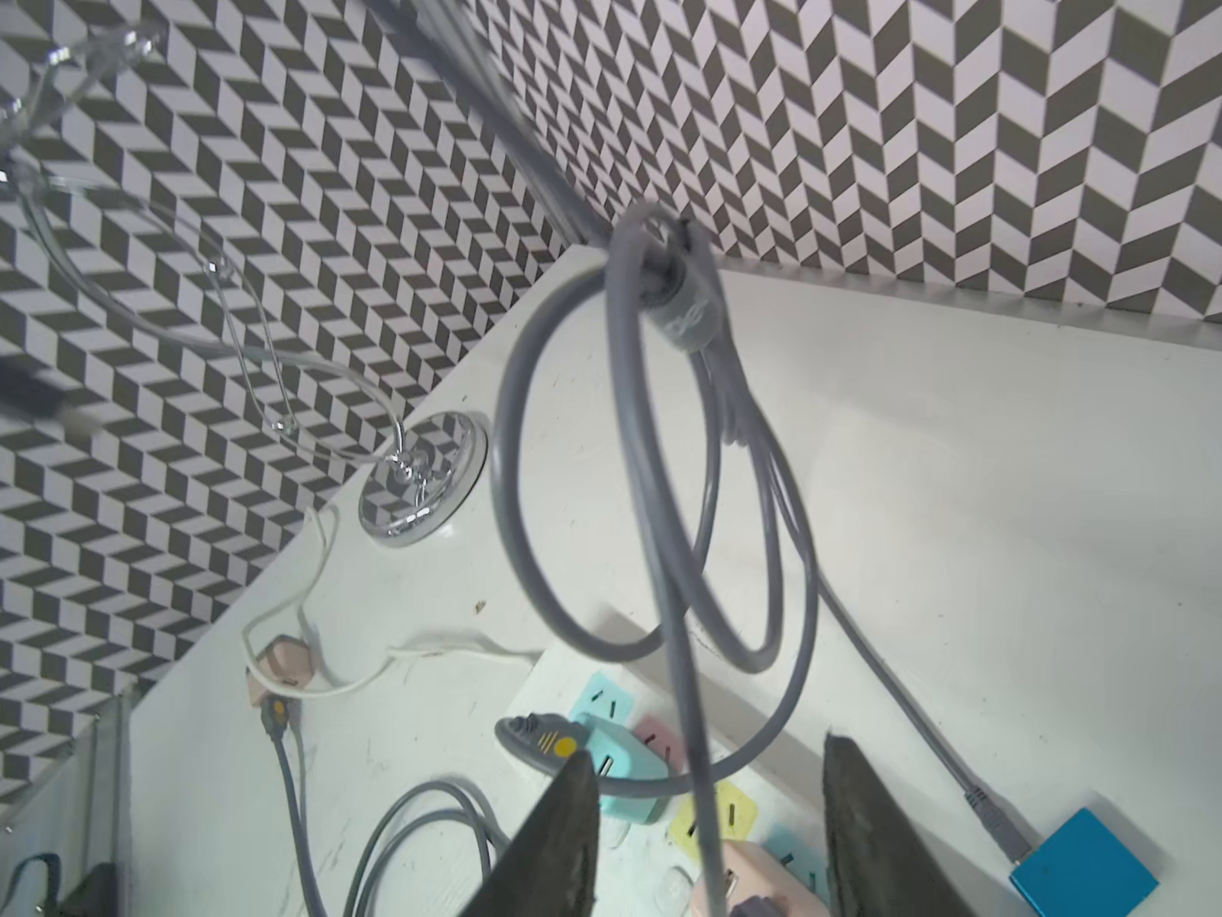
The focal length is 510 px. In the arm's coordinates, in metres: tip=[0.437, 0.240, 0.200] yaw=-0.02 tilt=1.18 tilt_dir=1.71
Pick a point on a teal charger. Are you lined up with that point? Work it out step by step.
Teal charger: pixel (621, 756)
Going straight down, the gripper lands at: (834, 868)
Offset right in the image ≈ -0.084 m
Offset up in the image ≈ 0.038 m
Image right, in the arm's axes = (cos(yaw), sin(yaw)) = (cos(-0.02), sin(-0.02)) = (1.000, -0.020)
Image up, in the arm's axes = (-sin(yaw), cos(yaw)) = (0.020, 1.000)
Move = offset right × image right + offset up × image up = -0.084 × (1.000, -0.020) + 0.038 × (0.020, 1.000) = (-0.083, 0.040) m
New position = tip + move = (0.437, 0.240) + (-0.083, 0.040) = (0.354, 0.280) m
Distance to move = √((-0.083)² + 0.040²) = 0.092 m
Lined up (within 0.02 m)? 0.092 ≥ 0.02, so no
